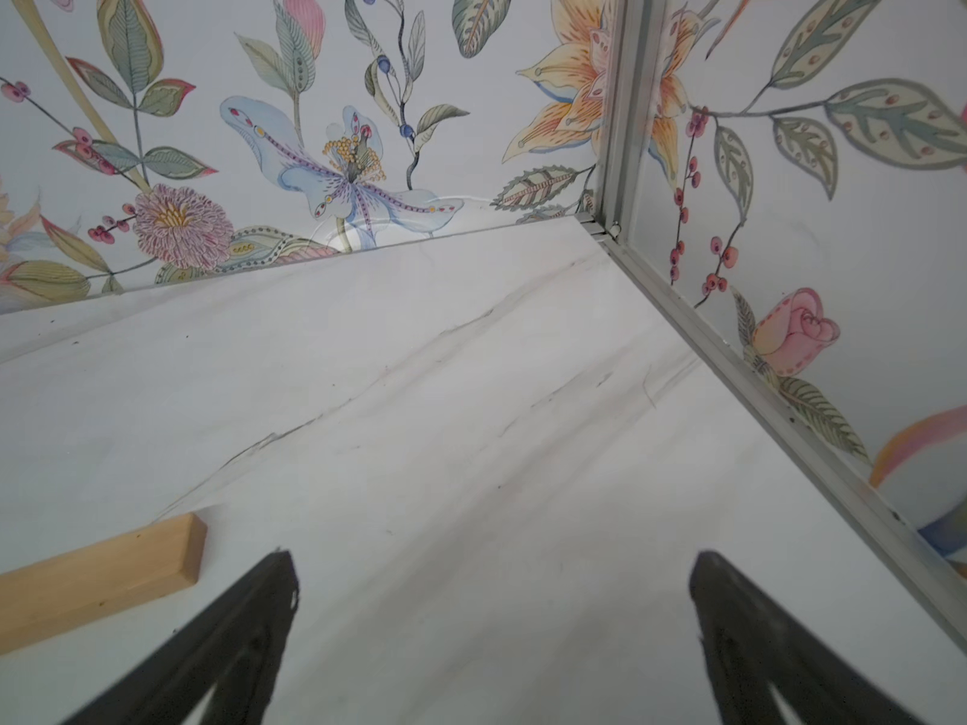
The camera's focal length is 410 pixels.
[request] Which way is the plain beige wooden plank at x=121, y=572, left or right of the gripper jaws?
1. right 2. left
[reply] 2.
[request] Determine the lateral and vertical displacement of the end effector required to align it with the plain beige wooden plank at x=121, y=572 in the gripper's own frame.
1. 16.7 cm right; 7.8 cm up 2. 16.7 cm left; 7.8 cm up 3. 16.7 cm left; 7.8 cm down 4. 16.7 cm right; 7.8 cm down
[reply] 3.
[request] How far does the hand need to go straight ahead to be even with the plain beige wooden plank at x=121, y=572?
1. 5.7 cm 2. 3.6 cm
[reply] 1.
